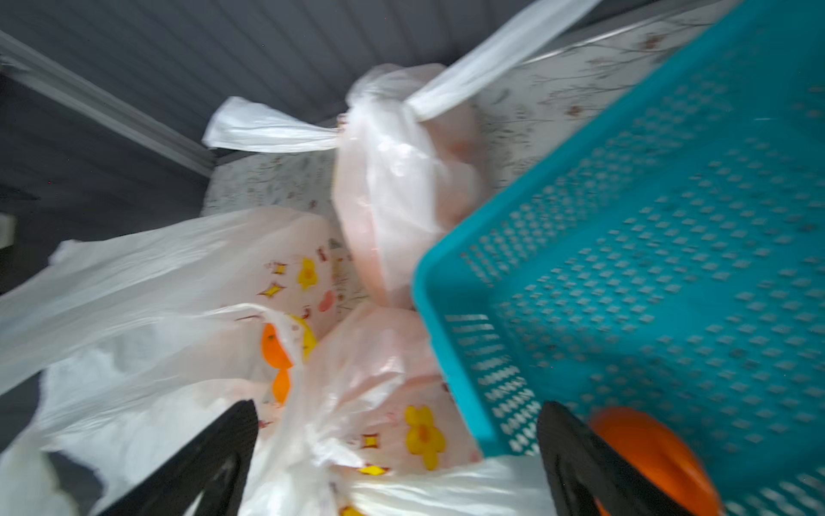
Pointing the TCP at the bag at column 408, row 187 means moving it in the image up.
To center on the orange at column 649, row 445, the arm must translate right.
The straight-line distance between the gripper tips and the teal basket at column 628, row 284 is ten inches.
